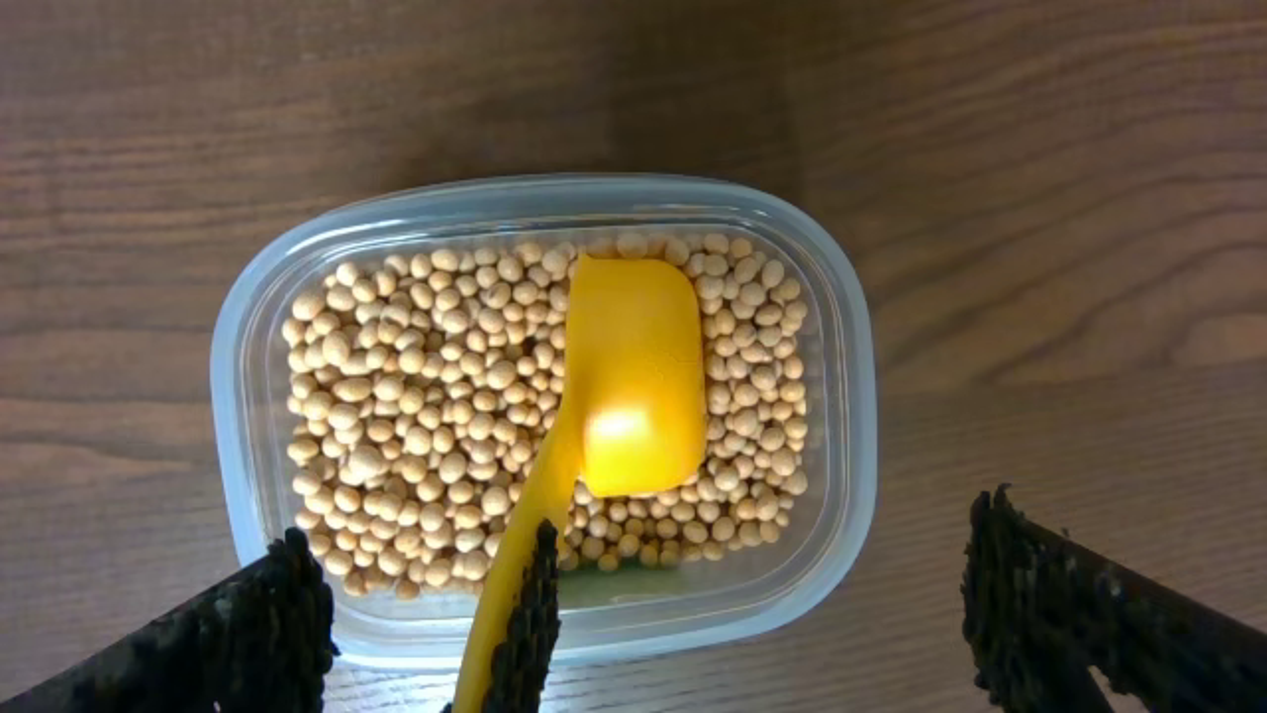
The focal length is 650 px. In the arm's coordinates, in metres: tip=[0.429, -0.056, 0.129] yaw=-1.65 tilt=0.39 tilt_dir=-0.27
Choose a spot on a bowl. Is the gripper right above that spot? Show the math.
Bowl: pixel (640, 612)
Spot straight below the gripper: (609, 484)
Gap right in the image ≈ 0.009 m
Gap up in the image ≈ -0.036 m
Image right, in the arm's axes = (cos(yaw), sin(yaw)) = (cos(-1.65), sin(-1.65)) = (-0.079, -0.997)
Image up, in the arm's axes = (-sin(yaw), cos(yaw)) = (0.997, -0.079)
Move = gap right × image right + gap up × image up = 0.009 × (-0.079, -0.997) + (-0.036) × (0.997, -0.079) = (-0.037, -0.006) m
Goal = tip + move = (0.429, -0.056) + (-0.037, -0.006) = (0.392, -0.062) m
Length of the move = √((-0.037)² + (-0.006)²) = 0.037 m
Lined up (within 0.02 m)? 0.037 ≥ 0.02, so no
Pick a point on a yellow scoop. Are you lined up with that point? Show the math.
Yellow scoop: pixel (626, 432)
Spot straight below the gripper: (609, 484)
Gap right in the image ≈ 0.004 m
Gap up in the image ≈ 0.013 m
Image right, in the arm's axes = (cos(yaw), sin(yaw)) = (cos(-1.65), sin(-1.65)) = (-0.079, -0.997)
Image up, in the arm's axes = (-sin(yaw), cos(yaw)) = (0.997, -0.079)
Move = gap right × image right + gap up × image up = 0.004 × (-0.079, -0.997) + 0.013 × (0.997, -0.079) = (0.013, -0.005) m
Goal = tip + move = (0.429, -0.056) + (0.013, -0.005) = (0.442, -0.061) m
Length of the move = √(0.013² + (-0.005)²) = 0.014 m
Lined up (within 0.02 m)? 0.014 < 0.02, so yes
